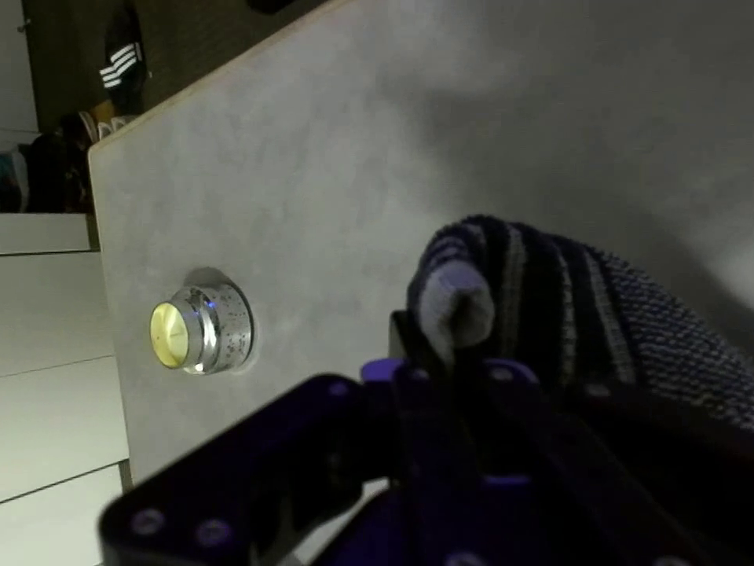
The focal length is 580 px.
**gripper aperture needed for the candle jar? I need it in inches. Leave out the unit.**
3.4

**From the camera, how far is the candle jar? I need it in inches. Leave out the unit.**
18.9

